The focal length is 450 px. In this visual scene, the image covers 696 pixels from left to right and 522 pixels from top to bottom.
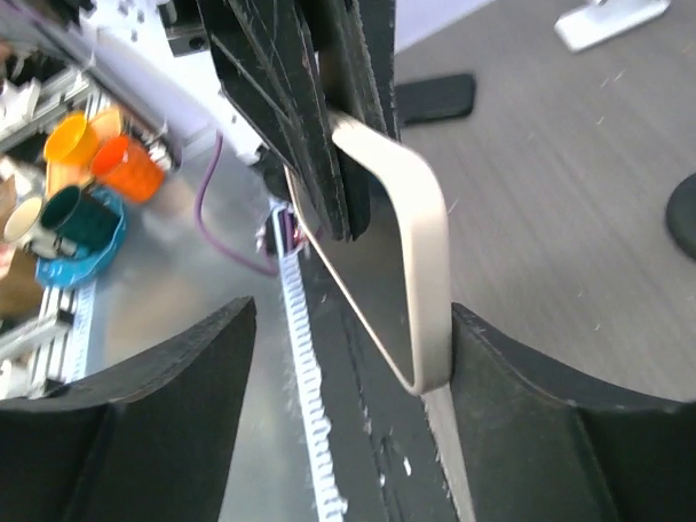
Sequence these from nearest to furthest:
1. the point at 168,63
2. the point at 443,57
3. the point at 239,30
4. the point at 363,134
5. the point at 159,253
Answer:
1. the point at 363,134
2. the point at 239,30
3. the point at 168,63
4. the point at 443,57
5. the point at 159,253

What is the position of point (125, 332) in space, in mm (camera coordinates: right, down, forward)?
(-323, 104, 651)

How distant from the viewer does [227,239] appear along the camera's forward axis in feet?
2.140

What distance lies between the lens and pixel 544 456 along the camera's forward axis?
0.225 feet

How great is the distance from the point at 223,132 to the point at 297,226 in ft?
0.597

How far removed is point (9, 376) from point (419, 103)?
0.726 meters

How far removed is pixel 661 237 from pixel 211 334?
0.440m

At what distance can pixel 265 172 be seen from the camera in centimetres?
47.4

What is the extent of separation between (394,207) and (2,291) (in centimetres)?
253.7

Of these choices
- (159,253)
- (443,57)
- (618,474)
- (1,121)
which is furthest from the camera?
(1,121)

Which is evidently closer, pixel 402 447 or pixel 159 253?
pixel 402 447

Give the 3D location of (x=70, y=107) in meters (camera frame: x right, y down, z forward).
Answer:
(-0.690, -0.383, 1.109)

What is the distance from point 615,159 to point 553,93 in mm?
123

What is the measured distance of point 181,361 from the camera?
0.091 m

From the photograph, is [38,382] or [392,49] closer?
[392,49]

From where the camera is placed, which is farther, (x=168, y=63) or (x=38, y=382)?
(x=38, y=382)

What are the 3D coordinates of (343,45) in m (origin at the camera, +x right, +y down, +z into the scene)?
(-0.001, -0.062, 0.127)

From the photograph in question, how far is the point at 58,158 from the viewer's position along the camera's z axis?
847 millimetres

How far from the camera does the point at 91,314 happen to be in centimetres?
70.4

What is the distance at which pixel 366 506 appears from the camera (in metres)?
0.407

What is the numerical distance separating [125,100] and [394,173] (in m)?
0.754

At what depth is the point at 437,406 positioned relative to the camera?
422 mm

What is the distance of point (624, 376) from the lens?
0.369 metres
